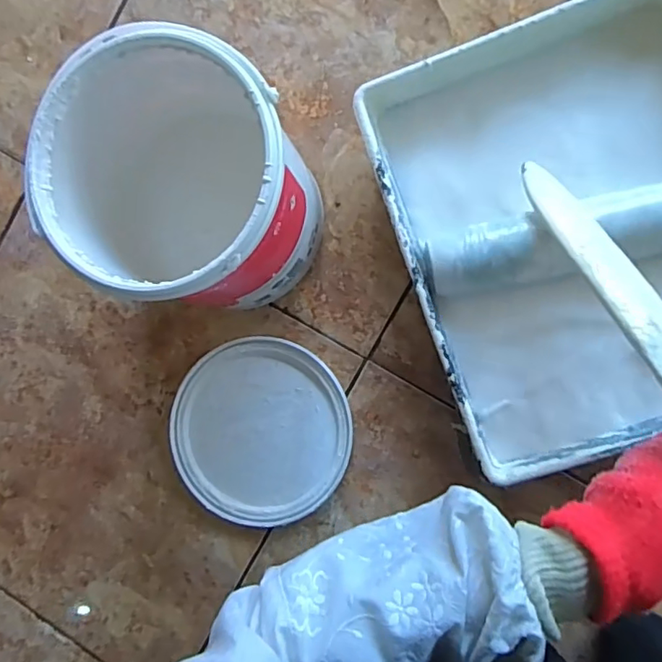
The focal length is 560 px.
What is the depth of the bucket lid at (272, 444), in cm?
53.9
